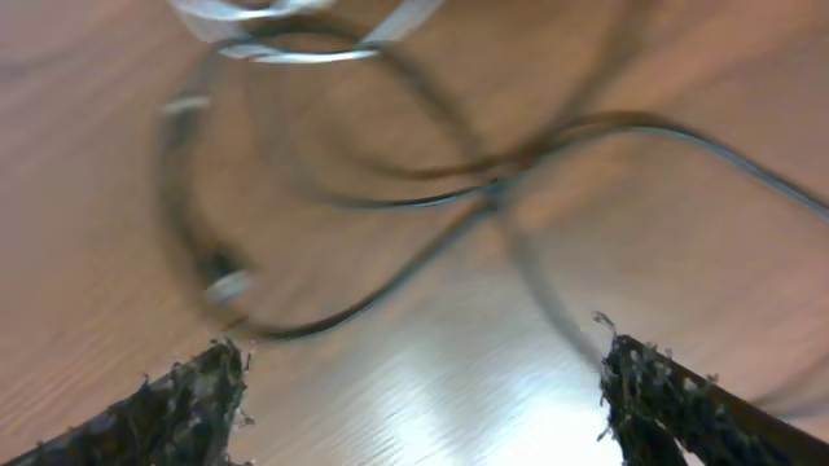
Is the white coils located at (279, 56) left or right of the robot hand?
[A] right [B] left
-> [B] left
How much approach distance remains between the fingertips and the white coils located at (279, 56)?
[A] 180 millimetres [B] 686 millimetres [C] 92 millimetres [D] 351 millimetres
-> [A] 180 millimetres
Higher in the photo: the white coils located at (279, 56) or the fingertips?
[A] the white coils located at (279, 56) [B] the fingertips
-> [A] the white coils located at (279, 56)
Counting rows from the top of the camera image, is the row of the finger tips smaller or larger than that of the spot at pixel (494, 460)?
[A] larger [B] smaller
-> [B] smaller
